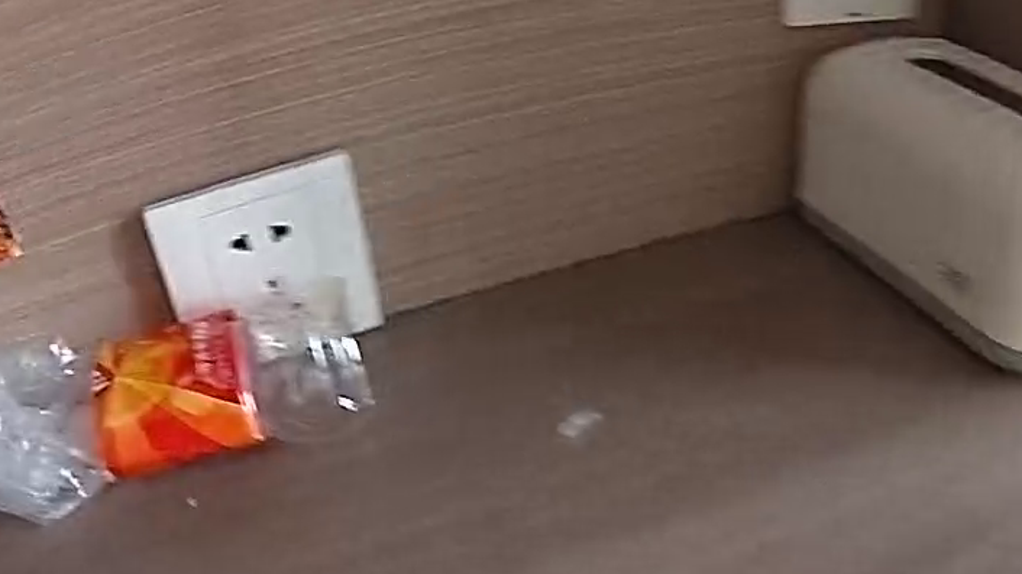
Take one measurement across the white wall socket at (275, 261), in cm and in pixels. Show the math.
Real size ≈ 8.6 cm
Opposite edges: (168, 290), (367, 237)
Apparent size = sqrt((367 - 168)^2 + (290 - 237)^2) = 206 px
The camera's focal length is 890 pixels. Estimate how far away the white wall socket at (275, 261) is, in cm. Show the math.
Depth = focal length * real size / apparent size = 890 * 8.6 / 206 = 37.2 cm
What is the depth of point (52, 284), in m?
0.352
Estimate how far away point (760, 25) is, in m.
0.360
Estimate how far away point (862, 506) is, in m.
0.268
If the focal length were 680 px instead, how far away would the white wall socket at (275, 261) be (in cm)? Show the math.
Depth = focal length * real size / apparent size = 680 * 8.6 / 206 = 28.4 cm
